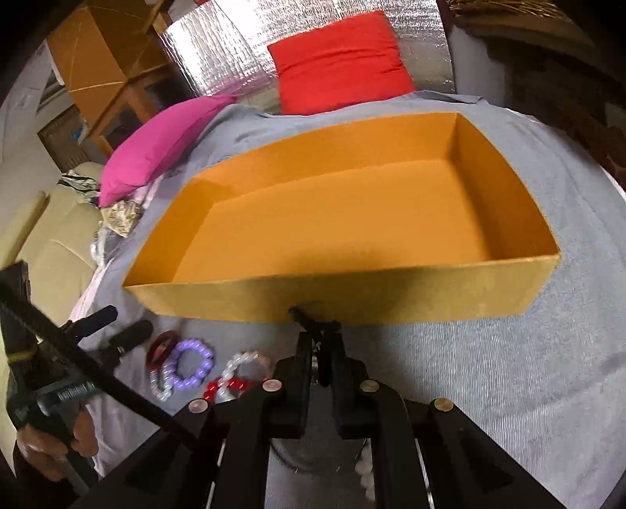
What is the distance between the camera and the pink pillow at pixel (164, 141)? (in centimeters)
38.6
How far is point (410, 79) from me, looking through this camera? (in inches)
18.7
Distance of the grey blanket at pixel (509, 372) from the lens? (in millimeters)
102
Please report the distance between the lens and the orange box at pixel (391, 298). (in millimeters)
120
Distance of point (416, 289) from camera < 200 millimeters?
yes
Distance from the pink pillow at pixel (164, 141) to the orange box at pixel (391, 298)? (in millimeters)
549
